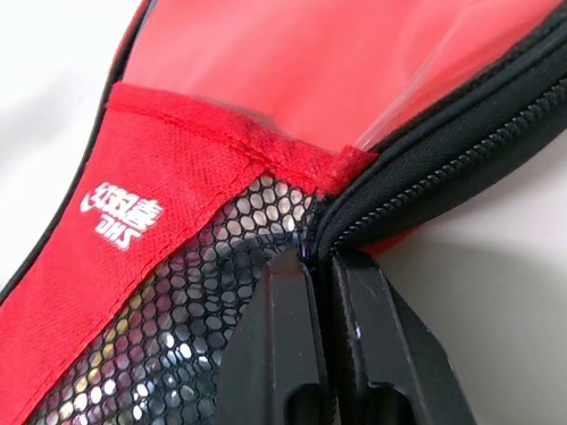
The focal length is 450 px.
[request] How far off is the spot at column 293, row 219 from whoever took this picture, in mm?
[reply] 99
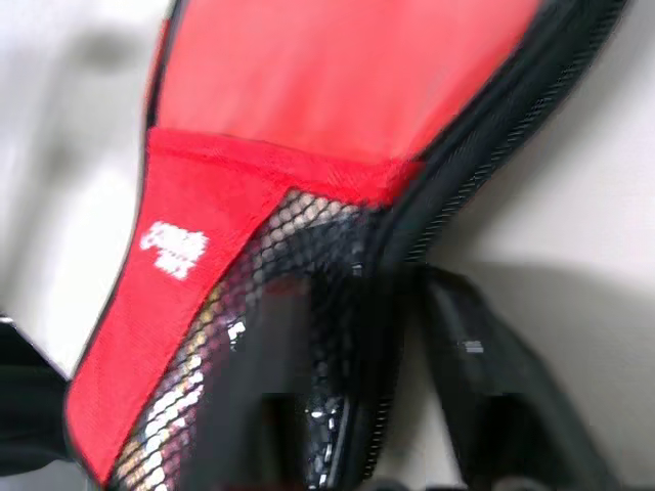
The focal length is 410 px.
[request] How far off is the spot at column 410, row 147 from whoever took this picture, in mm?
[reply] 85
